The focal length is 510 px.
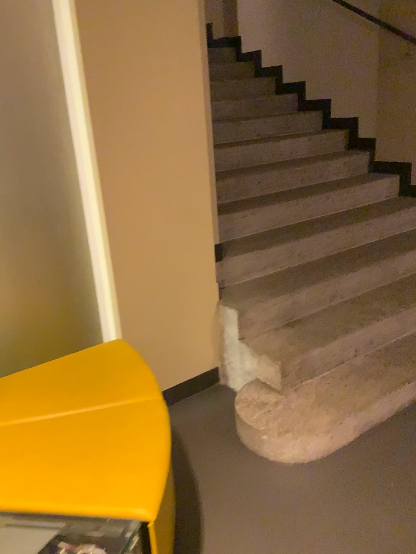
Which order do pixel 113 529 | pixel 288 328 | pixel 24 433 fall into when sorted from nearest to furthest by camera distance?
pixel 113 529, pixel 24 433, pixel 288 328

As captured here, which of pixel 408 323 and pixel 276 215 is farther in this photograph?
pixel 276 215

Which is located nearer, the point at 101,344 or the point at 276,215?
the point at 101,344

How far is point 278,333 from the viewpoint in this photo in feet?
8.22

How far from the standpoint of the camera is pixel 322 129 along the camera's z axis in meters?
4.25

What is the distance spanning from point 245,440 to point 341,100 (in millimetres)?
3164

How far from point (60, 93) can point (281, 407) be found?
5.22ft

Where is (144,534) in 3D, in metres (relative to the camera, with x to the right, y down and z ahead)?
(-0.16, 0.63, 1.25)

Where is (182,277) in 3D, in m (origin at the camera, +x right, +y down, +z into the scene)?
(-0.12, 0.00, 2.42)

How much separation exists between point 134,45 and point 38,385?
4.42 ft

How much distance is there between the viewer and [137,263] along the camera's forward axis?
2.26 meters

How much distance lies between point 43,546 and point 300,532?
91cm

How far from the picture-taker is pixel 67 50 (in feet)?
6.54

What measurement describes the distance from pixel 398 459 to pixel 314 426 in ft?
1.15

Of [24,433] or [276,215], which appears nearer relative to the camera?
[24,433]

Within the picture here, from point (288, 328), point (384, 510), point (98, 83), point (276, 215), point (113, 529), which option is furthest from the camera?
point (276, 215)

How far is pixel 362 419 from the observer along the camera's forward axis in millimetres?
2174

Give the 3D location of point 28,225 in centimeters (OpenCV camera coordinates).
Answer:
(-72, -21, 207)

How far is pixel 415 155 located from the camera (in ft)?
12.1

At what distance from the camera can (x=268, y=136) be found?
13.1ft

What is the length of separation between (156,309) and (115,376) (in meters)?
0.59

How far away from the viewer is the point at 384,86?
150 inches

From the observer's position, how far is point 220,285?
105 inches
